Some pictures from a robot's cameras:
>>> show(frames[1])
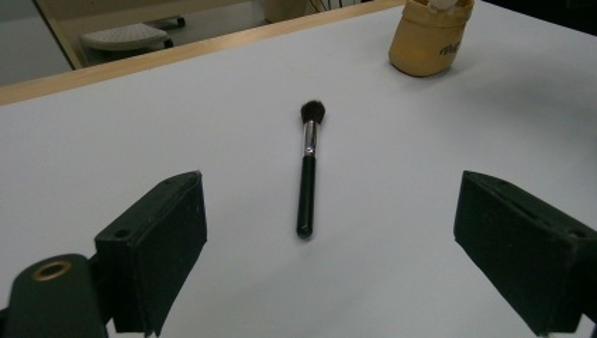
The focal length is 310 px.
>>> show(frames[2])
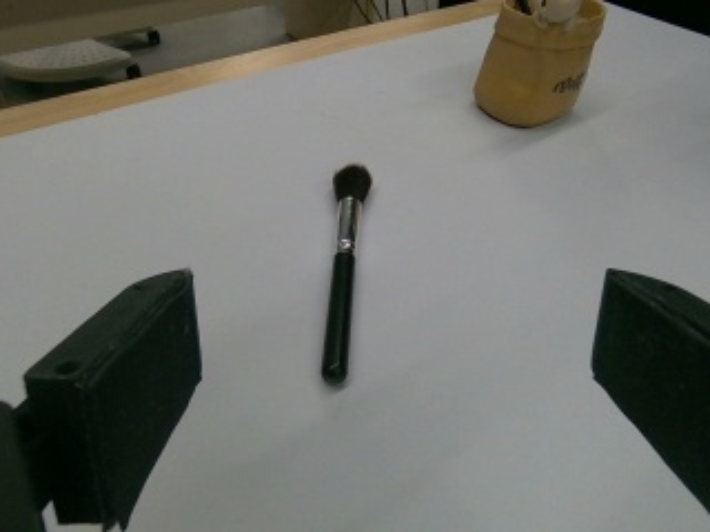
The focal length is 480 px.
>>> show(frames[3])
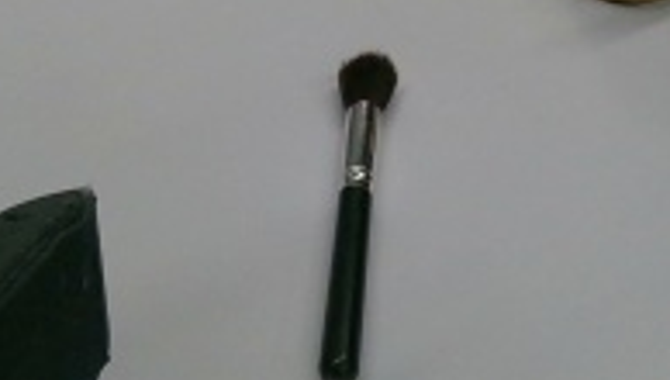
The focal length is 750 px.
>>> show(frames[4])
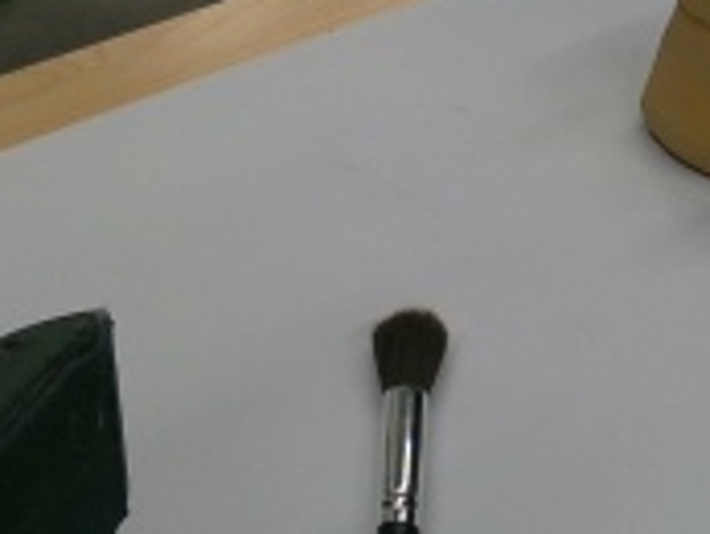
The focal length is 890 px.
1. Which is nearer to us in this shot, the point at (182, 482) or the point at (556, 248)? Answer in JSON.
{"answer": "point at (182, 482)"}
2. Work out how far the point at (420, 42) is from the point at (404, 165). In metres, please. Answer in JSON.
{"answer_m": 0.097}
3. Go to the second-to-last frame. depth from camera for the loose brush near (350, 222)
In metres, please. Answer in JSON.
{"answer_m": 0.248}
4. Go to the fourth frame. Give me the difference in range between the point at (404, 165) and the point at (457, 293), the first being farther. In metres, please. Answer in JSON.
{"answer_m": 0.052}
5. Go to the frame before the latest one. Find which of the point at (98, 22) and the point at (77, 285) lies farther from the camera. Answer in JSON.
{"answer": "point at (98, 22)"}
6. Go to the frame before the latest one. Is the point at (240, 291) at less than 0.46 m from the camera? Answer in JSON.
{"answer": true}
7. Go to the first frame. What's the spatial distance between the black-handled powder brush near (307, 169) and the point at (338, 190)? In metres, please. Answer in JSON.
{"answer_m": 0.030}
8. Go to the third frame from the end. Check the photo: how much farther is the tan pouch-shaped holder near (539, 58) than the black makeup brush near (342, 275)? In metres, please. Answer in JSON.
{"answer_m": 0.093}
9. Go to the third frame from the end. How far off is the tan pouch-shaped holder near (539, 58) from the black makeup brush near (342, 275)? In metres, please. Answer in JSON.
{"answer_m": 0.223}
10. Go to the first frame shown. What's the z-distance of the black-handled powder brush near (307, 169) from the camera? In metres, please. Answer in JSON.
{"answer_m": 0.244}
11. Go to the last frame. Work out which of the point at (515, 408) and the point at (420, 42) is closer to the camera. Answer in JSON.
{"answer": "point at (515, 408)"}
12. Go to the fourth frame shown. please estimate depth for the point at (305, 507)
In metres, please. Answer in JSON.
{"answer_m": 0.256}
